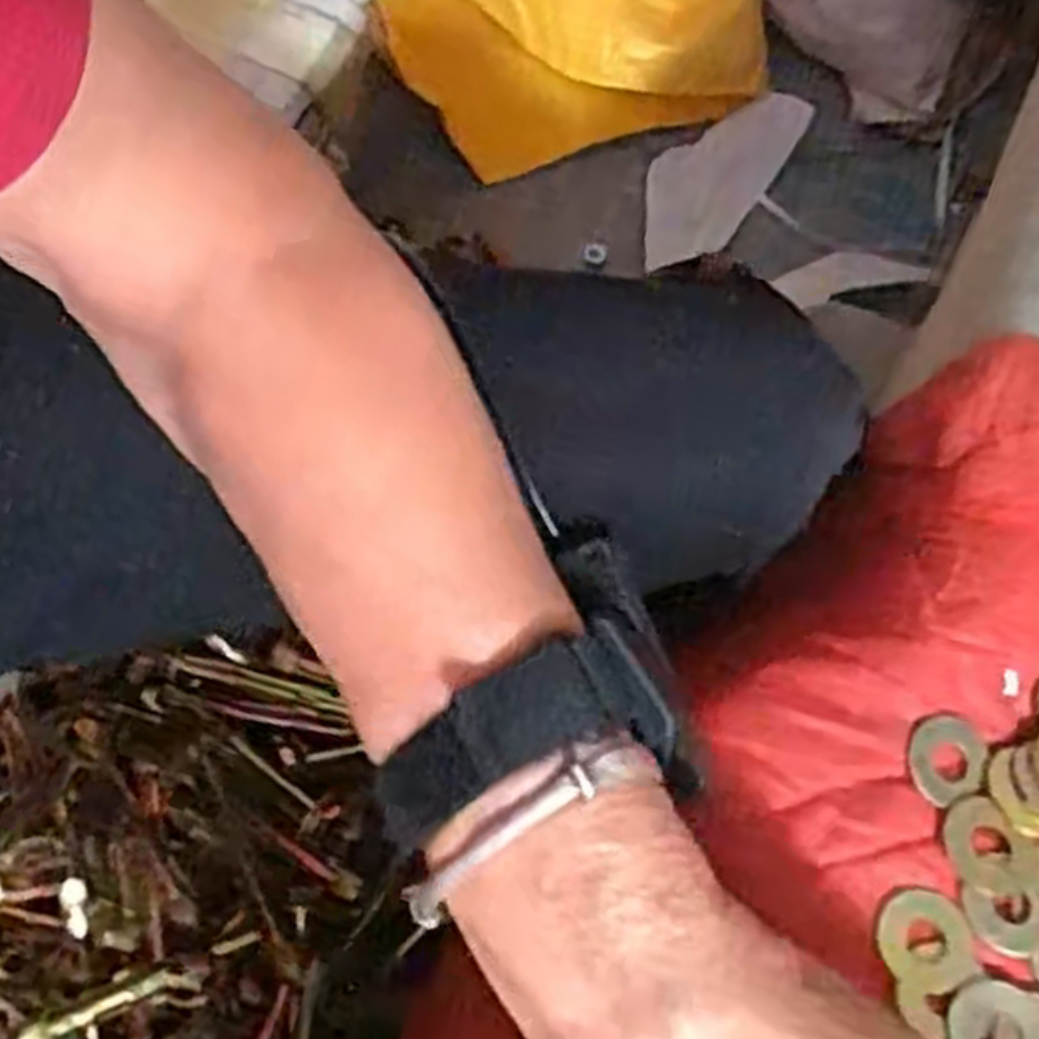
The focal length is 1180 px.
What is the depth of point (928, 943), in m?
0.306
